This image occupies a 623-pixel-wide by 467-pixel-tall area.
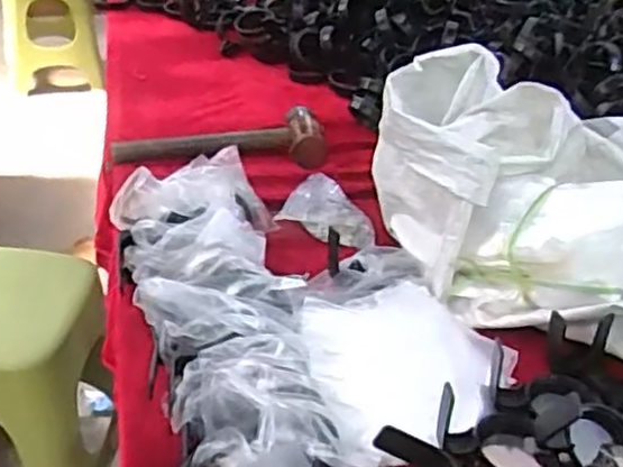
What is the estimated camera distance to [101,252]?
1057 mm

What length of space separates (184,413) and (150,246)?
21.8 centimetres

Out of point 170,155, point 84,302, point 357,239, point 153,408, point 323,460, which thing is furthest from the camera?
point 84,302

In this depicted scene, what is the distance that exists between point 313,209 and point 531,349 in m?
0.328

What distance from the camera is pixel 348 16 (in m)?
1.406

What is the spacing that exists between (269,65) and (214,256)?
72.4 centimetres

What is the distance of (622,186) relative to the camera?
796 millimetres

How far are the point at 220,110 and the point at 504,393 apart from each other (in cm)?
74.5

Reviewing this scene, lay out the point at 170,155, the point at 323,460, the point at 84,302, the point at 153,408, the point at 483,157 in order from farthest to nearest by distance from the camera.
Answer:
the point at 84,302 > the point at 170,155 > the point at 483,157 > the point at 153,408 > the point at 323,460

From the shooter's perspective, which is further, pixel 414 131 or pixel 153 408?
pixel 414 131

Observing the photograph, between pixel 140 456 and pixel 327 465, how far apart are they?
0.639 ft

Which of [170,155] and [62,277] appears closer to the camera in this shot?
[170,155]

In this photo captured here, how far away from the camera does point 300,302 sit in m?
0.766

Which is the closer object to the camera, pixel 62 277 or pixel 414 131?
pixel 414 131

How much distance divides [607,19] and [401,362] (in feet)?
2.651

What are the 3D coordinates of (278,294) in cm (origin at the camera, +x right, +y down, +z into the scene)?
(-3.0, 5.7, 70.7)

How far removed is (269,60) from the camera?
4.543ft

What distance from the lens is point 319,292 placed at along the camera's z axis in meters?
0.784

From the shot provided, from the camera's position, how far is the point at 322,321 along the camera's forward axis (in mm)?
754

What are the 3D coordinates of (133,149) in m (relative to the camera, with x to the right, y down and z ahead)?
(-0.246, -0.115, 1.046)

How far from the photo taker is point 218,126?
3.703 feet

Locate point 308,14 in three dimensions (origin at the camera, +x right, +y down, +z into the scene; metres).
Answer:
(-0.006, -0.421, 1.447)

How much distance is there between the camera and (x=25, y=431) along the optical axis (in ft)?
3.733
